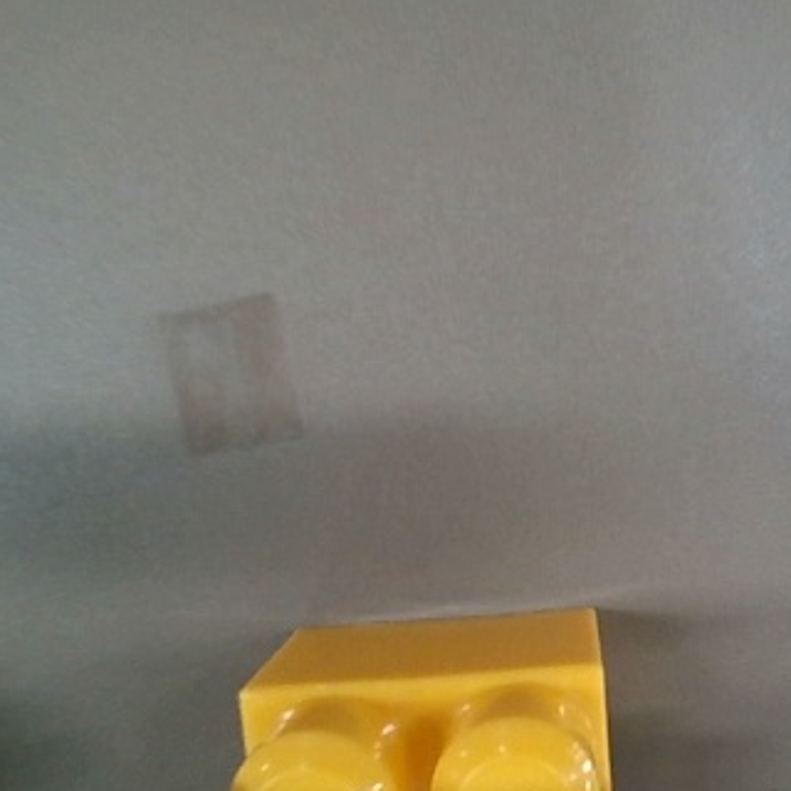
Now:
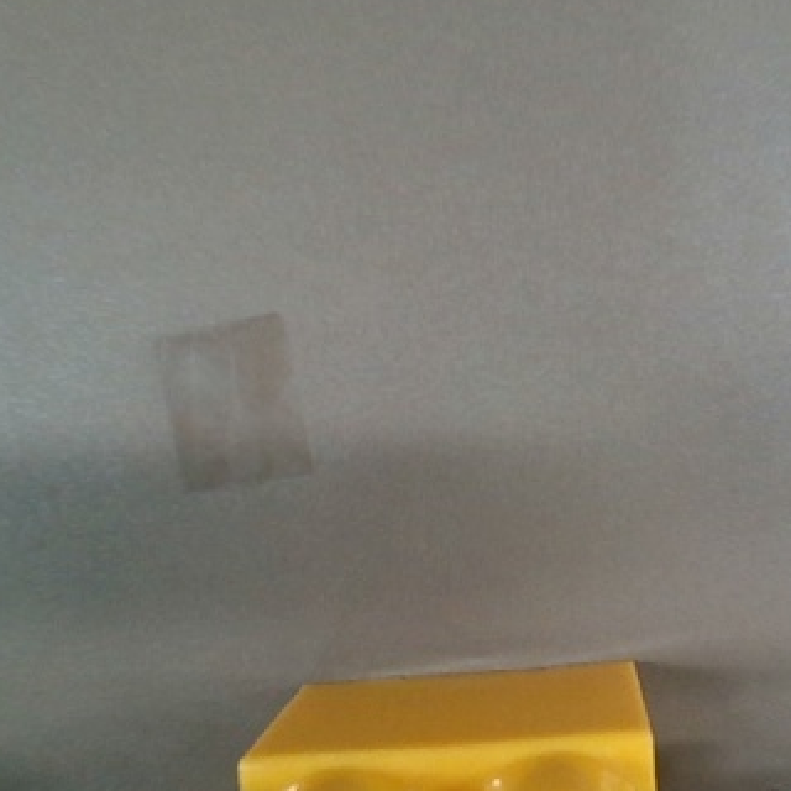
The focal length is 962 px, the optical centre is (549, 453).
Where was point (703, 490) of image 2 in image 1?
[657, 454]
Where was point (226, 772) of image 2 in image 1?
[228, 703]
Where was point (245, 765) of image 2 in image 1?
[245, 694]
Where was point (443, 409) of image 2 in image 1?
[422, 380]
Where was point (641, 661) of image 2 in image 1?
[601, 607]
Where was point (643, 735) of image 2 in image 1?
[597, 669]
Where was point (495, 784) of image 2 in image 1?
[465, 709]
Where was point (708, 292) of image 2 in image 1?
[662, 274]
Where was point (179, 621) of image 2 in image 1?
[184, 572]
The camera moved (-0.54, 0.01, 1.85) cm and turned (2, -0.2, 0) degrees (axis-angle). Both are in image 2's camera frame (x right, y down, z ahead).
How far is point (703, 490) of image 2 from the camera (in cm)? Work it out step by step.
Same point in image 1: (657, 454)
Lens distortion: small
Without the rotation = (657, 454) rotated by (-2, 0.2, 0) degrees = (660, 488)
Shift in x = 660 - 703 = -43 px
Pixels from centre = 660 - 549 = 111 px
Depth = (focal length · move right - pixels from centre · move ahead) / shift = (962 · (-0.54) - 111 · 1.85) / (-43) = (-519.48 - 205.35) / (-43) = -724.83 / (-43) = 16.9 cm
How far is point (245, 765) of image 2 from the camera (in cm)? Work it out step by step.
Same point in image 1: (245, 694)
Lens distortion: small
Without the rotation = (245, 694) rotated by (-2, 0.2, 0) degrees = (246, 730)
Shift in y = 730 - 765 = -35 px
Pixels from centre = 730 - 453 = 277 px
Depth = (focal length · move down - pixels from centre · move ahead) / shift = (962 · 0.01 - 277 · 1.85) / (-35) = (9.62 - 512.45) / (-35) = -502.83 / (-35) = 14.4 cm
